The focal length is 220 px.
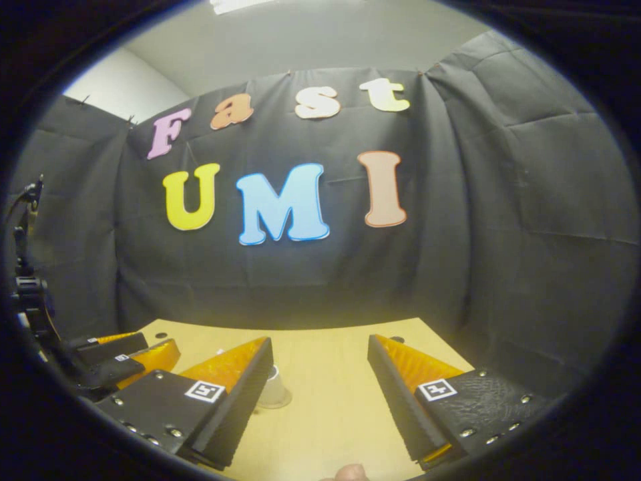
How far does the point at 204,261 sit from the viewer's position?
82.2cm

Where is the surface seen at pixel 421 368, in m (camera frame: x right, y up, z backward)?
(0.054, -0.077, -0.087)

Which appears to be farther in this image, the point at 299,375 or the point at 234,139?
the point at 234,139

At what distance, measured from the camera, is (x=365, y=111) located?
2.512 ft

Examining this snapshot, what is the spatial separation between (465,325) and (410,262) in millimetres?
376

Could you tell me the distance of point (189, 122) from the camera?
0.85 metres

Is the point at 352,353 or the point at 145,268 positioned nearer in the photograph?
the point at 352,353

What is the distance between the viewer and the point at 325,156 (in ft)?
2.54

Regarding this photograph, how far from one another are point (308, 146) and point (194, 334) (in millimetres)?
938

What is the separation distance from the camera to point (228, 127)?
83.0 cm

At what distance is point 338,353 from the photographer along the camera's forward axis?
0.53 metres

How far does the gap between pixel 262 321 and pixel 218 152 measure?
0.86 meters

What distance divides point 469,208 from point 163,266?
4.408 ft

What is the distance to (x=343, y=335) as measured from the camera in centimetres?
64.2

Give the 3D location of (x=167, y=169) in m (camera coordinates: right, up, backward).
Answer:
(-0.782, 0.421, -0.843)

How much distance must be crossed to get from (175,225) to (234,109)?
70.9 centimetres

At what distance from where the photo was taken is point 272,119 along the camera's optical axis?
0.81m

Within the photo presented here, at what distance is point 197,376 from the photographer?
0.243 feet

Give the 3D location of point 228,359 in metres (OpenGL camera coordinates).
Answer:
(-0.055, -0.079, -0.101)

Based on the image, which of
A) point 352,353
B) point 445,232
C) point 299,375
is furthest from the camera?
point 445,232

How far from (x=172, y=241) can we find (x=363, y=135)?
98.2cm

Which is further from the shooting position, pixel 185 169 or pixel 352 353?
pixel 185 169

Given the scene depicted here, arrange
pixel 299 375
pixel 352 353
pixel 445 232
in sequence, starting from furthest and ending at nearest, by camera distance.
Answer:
pixel 445 232 → pixel 352 353 → pixel 299 375
